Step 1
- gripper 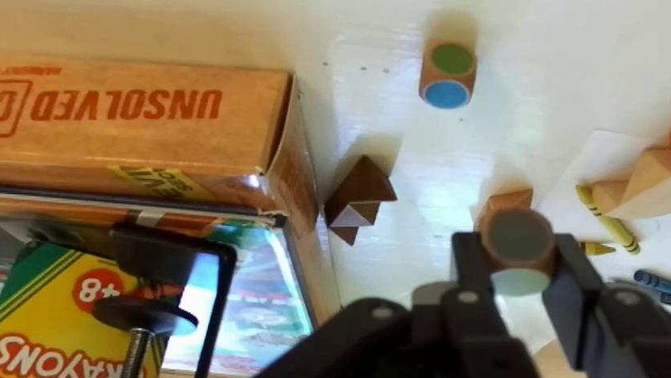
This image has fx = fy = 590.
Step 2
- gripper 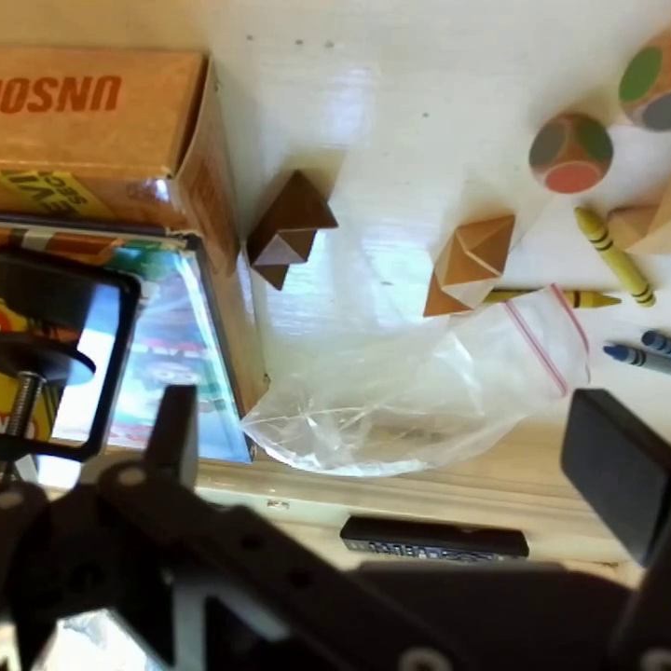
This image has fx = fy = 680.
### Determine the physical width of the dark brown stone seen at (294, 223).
0.025 metres

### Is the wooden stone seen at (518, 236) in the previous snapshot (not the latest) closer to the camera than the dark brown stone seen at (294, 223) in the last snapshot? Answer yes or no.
Yes

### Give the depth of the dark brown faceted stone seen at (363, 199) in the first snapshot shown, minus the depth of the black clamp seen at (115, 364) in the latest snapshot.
0.057 metres

